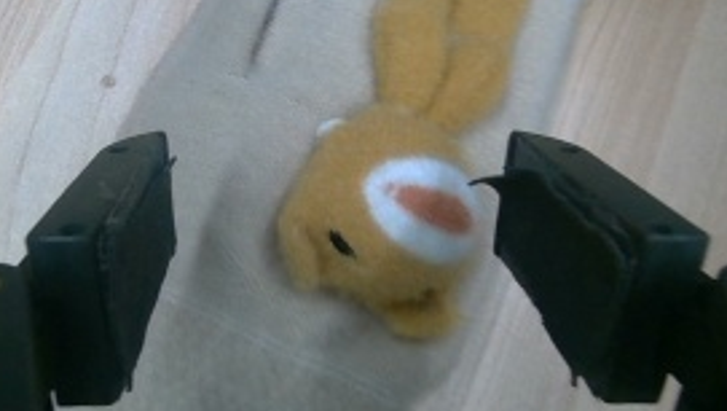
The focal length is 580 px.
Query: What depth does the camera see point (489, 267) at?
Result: 0.164 m.
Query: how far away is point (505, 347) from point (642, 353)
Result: 0.083 m.
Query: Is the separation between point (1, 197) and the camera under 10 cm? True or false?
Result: False.
